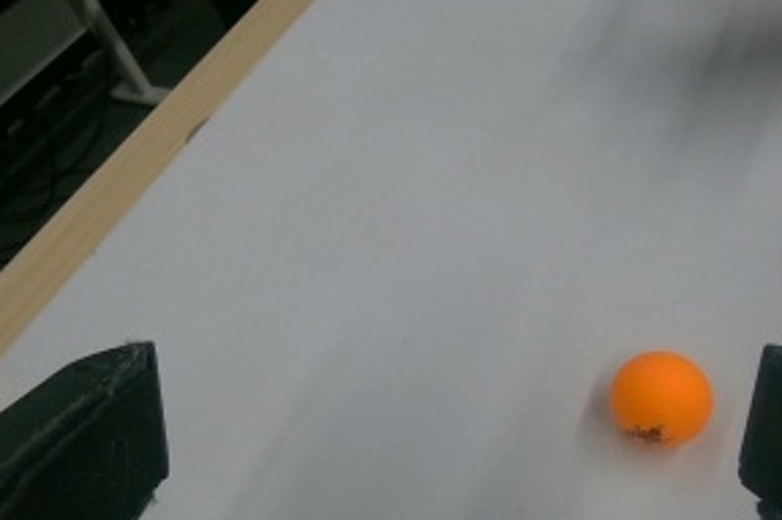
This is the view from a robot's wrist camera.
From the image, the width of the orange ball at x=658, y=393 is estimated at 3.9 cm.
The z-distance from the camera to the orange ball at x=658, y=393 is 23.5 cm.
